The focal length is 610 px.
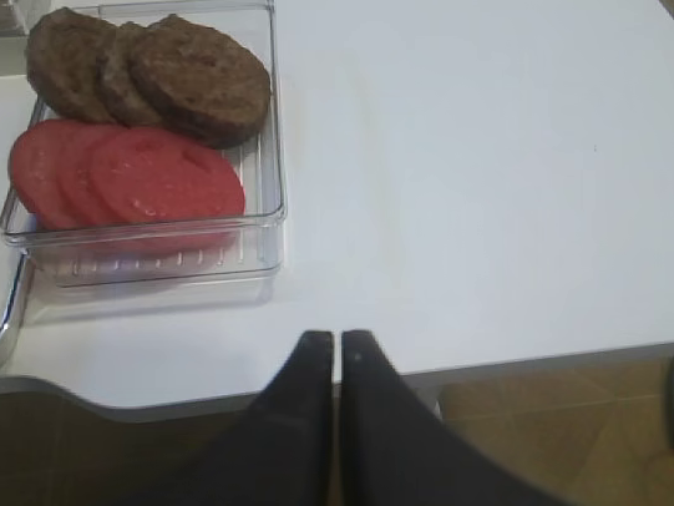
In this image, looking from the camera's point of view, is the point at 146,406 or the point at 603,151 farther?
the point at 603,151

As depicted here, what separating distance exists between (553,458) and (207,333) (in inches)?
36.77

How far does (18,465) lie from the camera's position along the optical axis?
1037 mm

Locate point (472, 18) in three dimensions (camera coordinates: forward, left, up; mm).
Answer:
(477, -106, 183)

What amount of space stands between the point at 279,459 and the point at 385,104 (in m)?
0.368

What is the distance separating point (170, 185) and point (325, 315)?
4.33 inches

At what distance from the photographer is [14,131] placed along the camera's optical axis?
395mm

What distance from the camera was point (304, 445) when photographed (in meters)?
0.075

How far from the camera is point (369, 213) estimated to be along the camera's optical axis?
0.355m

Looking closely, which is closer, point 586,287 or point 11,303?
point 11,303

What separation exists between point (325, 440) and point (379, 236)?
0.838ft

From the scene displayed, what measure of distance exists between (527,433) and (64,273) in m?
0.964

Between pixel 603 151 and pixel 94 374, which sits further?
pixel 603 151

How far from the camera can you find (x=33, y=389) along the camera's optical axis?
0.987 feet

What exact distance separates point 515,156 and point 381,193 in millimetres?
91

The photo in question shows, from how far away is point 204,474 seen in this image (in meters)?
0.067

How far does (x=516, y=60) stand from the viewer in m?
0.443

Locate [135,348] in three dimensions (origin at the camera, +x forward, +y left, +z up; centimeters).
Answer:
(30.3, 10.0, -4.7)

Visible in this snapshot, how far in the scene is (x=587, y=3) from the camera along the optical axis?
0.489m

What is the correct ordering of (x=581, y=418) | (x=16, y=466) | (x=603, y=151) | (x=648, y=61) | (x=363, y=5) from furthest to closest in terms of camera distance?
1. (x=581, y=418)
2. (x=16, y=466)
3. (x=363, y=5)
4. (x=648, y=61)
5. (x=603, y=151)

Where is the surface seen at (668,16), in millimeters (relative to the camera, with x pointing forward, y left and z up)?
(476, -258, 184)

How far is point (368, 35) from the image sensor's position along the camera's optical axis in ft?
1.518

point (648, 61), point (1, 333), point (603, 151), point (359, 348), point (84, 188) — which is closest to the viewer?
point (359, 348)
